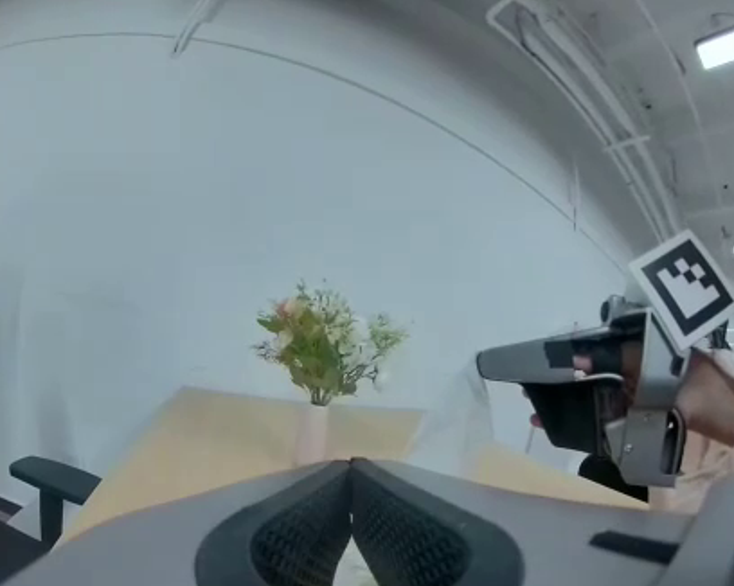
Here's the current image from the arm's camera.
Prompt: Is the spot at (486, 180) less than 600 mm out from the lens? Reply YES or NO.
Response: NO.

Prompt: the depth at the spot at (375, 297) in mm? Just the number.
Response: 1042

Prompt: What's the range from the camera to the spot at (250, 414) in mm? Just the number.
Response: 629

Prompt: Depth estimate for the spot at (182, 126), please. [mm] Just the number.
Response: 804

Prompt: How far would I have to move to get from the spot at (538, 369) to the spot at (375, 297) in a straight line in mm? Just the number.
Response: 883

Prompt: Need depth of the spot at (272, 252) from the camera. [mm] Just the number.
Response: 899

